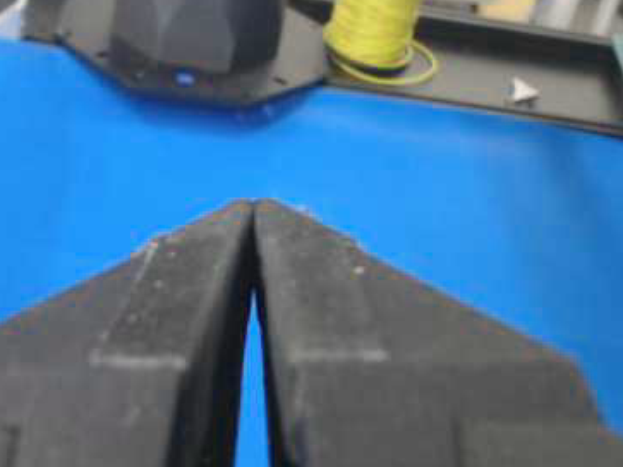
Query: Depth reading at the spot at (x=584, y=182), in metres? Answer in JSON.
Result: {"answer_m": 0.78}
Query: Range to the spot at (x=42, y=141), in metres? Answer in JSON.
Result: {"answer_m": 0.69}
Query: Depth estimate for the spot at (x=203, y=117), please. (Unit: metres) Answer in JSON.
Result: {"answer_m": 0.76}
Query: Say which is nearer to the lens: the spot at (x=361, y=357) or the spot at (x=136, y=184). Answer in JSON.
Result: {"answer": "spot at (x=361, y=357)"}
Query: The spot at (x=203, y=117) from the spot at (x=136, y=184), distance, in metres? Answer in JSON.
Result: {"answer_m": 0.10}
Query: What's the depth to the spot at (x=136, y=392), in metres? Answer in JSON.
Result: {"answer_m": 0.09}
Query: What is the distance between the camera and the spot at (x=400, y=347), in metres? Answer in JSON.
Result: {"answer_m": 0.10}
